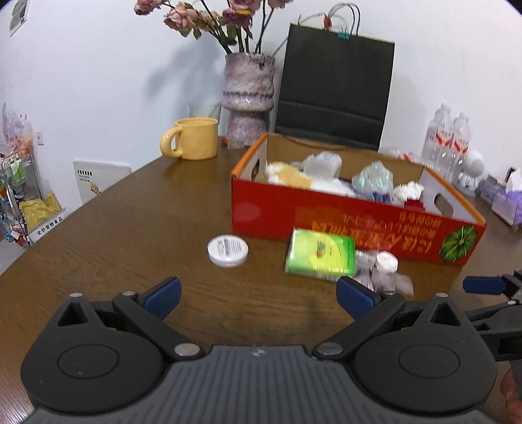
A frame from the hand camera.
**Question:** Two claims: the green tissue pack is to the left of the yellow mug, or the green tissue pack is to the right of the yellow mug, from the camera's view. Which direction appears in the false claim: right or left?
**Answer:** left

**Question:** Would pushing the green tissue pack away from the yellow mug send it rightward in this image?
**Answer:** yes

**Question:** If the lens is focused on the green tissue pack, should I tell the photographer to turn the focus nearer or farther to sharpen the yellow mug?
**Answer:** farther

**Question:** If the photo were flipped upside down, which of the green tissue pack or the yellow mug would end up nearer the top edge?
**Answer:** the green tissue pack

**Question:** Is it false that the green tissue pack is closer to the camera than the yellow mug?
**Answer:** no

